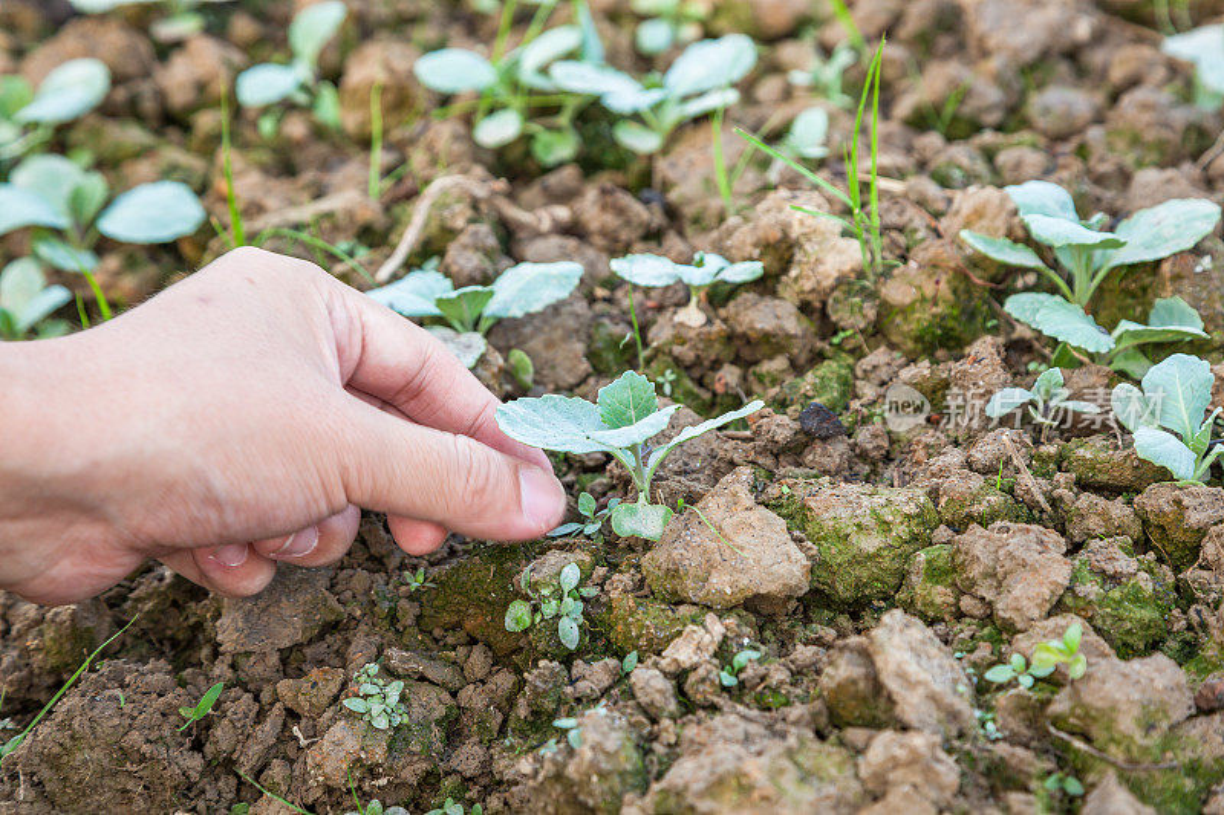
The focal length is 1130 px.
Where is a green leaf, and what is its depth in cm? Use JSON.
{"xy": [1059, 320], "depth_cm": 36.8}
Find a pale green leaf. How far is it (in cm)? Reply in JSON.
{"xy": [533, 288], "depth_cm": 40.5}
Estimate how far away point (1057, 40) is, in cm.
51.8
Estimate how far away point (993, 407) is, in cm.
36.0
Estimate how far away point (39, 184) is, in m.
0.530
